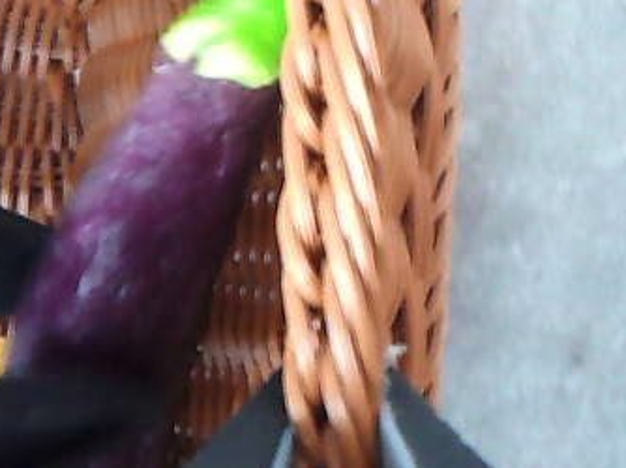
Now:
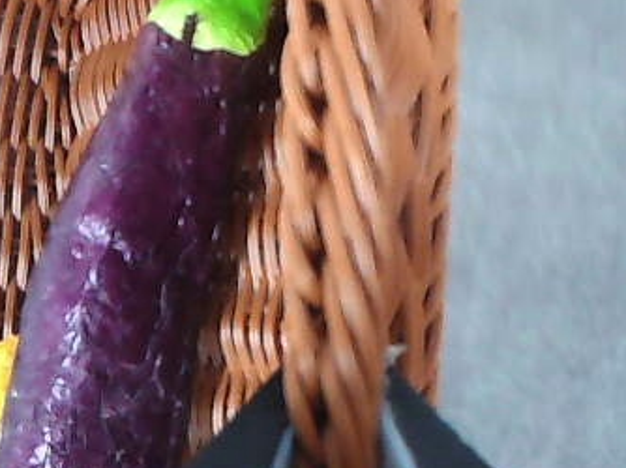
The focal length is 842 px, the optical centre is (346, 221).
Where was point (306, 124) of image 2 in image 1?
moved
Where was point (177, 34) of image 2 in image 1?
moved
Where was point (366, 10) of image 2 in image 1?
moved
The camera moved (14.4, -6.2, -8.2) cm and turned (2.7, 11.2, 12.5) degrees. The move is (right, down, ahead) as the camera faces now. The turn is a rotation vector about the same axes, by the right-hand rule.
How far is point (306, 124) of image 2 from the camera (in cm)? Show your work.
Match in image 1: it moved, so can't triangulate
Estimated depth ~ 11.0 cm
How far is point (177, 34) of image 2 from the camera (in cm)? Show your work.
Match in image 1: it moved, so can't triangulate
Estimated depth ~ 20.5 cm
